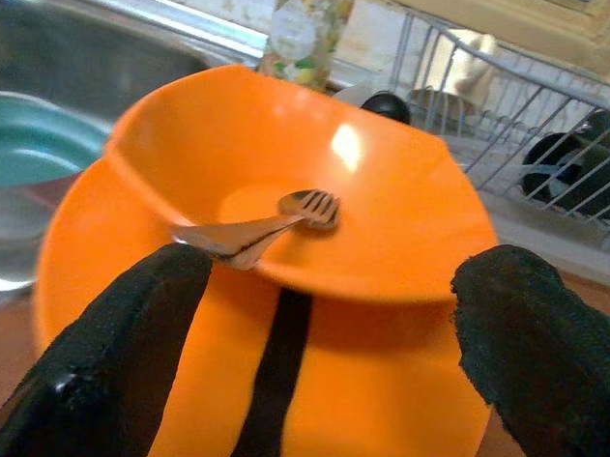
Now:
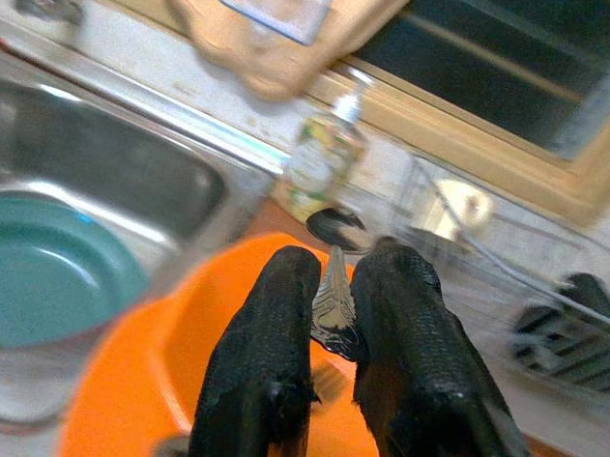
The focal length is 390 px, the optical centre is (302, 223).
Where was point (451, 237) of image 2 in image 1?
[454, 90]
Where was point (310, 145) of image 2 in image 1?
[290, 5]
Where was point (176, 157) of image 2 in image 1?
[153, 50]
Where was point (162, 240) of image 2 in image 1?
hidden
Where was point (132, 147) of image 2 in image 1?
[106, 46]
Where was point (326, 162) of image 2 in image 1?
[310, 22]
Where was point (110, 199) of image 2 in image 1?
[95, 108]
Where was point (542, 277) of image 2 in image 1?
hidden
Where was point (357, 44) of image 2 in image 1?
out of view
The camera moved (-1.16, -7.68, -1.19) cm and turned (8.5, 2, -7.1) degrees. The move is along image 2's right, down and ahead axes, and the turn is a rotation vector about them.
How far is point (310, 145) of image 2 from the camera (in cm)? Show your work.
In image 1: (290, 5)
Lens distortion: small
Without the rotation = (290, 5) rotated by (-8.5, -2, 7.1) degrees = (299, 75)
Shift in y = 75 - 145 = -70 px
Pixels from centre = 75 - 223 = -148 px
Depth = (focal length * move down - pixels from centre * move ahead) / shift = (390 * (-7.68) - (-148) * (-1.19)) / (-70) = (-2995.2 - 176.12) / (-70) = -3171.32 / (-70) = 45.3 cm
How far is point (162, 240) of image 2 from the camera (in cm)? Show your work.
In image 1: hidden, so can't triangulate
Depth by eye: about 52.0 cm
